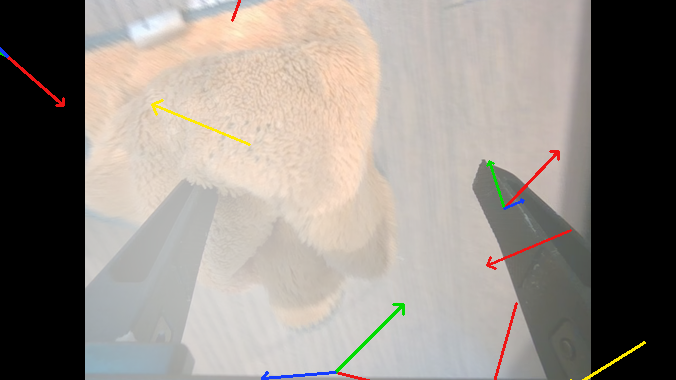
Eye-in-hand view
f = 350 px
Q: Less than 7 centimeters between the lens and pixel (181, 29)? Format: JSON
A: {"result": false}
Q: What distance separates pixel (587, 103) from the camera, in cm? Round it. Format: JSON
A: {"result_cm": 24}
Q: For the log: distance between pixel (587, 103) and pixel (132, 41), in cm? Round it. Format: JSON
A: {"result_cm": 27}
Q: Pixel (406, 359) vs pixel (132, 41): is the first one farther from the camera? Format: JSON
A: {"result": true}
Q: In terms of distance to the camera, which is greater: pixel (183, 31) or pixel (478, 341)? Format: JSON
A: {"result": "pixel (478, 341)"}
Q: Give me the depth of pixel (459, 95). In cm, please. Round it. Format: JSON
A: {"result_cm": 22}
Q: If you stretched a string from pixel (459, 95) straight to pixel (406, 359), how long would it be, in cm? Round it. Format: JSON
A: {"result_cm": 20}
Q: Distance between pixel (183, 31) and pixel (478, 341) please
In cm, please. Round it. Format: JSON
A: {"result_cm": 32}
